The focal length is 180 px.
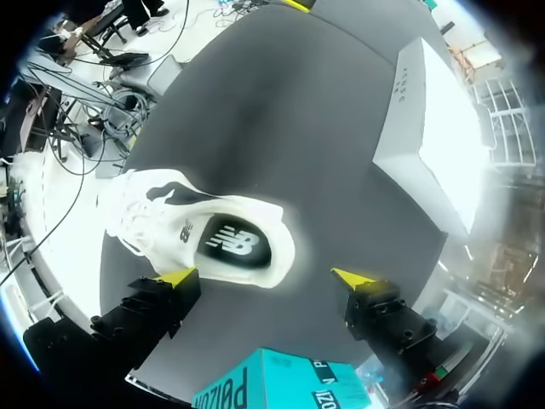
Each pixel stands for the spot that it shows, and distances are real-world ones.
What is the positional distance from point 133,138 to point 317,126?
1.058 meters

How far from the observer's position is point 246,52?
22.3 centimetres

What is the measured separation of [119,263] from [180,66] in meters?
1.072

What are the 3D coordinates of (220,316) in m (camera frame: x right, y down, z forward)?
(-0.081, 0.189, 0.261)

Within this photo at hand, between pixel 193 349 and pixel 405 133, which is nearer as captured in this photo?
pixel 405 133

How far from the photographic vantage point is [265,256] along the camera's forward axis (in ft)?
0.658

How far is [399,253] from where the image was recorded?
0.274 metres

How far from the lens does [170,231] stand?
0.151 metres

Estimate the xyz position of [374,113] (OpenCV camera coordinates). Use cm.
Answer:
(19.0, -16.4, 24.6)

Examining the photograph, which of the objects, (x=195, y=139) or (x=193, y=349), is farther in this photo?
(x=193, y=349)

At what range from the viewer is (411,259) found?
10.98 inches

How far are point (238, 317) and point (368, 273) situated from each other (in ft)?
0.790

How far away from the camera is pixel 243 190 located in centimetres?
24.4

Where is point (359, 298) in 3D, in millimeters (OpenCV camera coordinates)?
(41, 41, 65)

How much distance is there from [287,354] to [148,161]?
0.442 m

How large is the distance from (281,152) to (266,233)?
13.0 cm

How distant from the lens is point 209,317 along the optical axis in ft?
0.854

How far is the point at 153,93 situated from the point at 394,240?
1189 millimetres

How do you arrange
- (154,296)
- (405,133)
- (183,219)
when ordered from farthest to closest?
(405,133) → (183,219) → (154,296)

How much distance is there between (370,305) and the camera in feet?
0.191

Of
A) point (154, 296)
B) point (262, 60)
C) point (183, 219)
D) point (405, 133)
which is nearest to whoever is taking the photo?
point (154, 296)

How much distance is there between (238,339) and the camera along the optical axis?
0.881ft

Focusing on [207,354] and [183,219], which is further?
[207,354]
